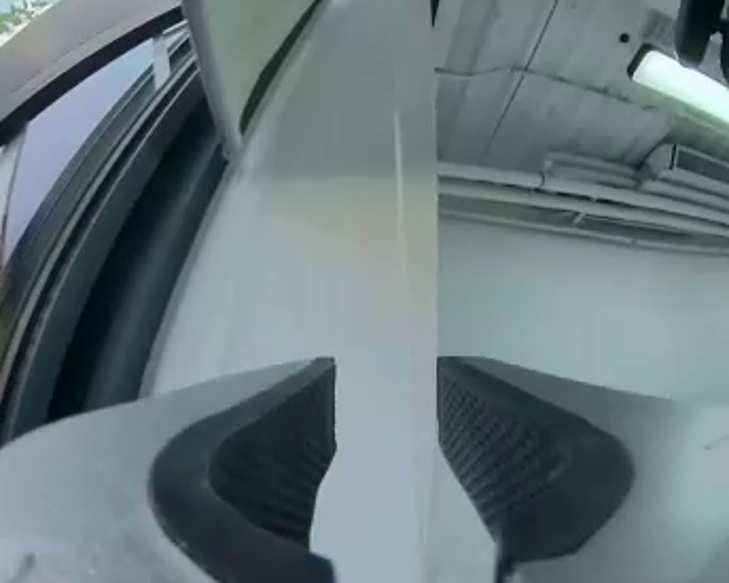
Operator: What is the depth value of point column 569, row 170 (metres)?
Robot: 1.722
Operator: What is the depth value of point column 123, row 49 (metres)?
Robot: 0.277
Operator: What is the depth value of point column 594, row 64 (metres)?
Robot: 1.162
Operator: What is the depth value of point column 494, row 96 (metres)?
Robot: 1.478
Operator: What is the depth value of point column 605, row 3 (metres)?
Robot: 0.852
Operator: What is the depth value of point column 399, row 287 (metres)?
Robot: 0.278
